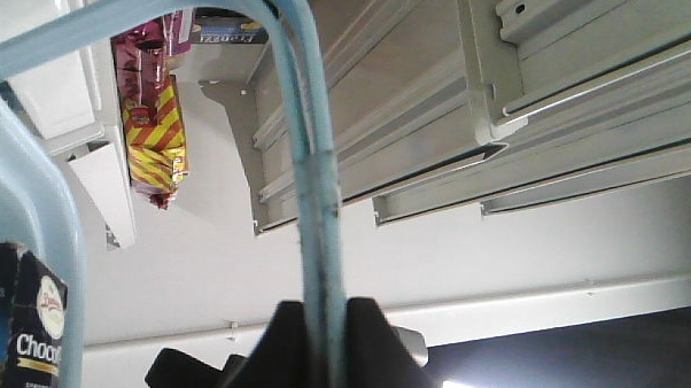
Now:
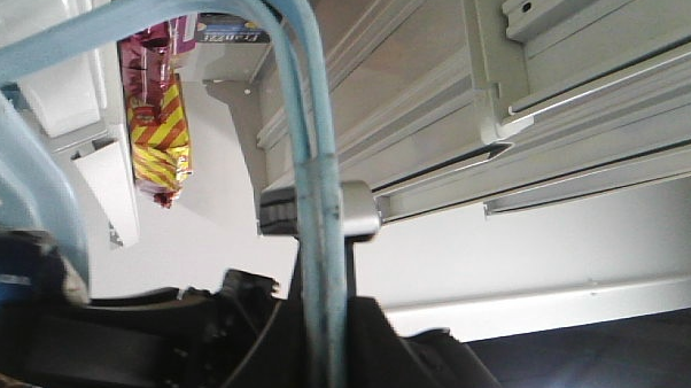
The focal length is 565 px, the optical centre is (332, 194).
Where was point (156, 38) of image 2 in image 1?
[151, 40]
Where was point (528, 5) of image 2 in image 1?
[521, 6]
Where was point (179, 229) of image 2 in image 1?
[176, 230]
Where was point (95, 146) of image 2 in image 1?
[90, 148]
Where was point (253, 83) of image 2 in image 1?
[249, 84]
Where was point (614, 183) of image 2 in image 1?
[610, 182]
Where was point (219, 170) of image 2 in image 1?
[216, 171]
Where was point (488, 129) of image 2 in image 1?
[482, 130]
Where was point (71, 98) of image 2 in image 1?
[65, 100]
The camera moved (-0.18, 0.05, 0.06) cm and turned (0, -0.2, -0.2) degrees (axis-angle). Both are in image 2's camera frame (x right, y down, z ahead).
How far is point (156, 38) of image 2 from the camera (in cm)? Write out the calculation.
In image 1: (151, 40)
Lens distortion: small
Corrected for the turn = (151, 40) rotated by (0, 0.2, 0.2) degrees = (154, 40)
Disparity in x = 154 − 156 = -2 px, too small to triangulate
Depth ≈ 45.6 cm
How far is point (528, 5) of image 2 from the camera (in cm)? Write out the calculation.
In image 1: (521, 6)
Lens distortion: small
Corrected for the turn = (521, 6) rotated by (0, 0.2, 0.2) degrees = (524, 6)
Disparity in x = 524 − 528 = -4 px, too small to triangulate
Depth ≈ 39.7 cm
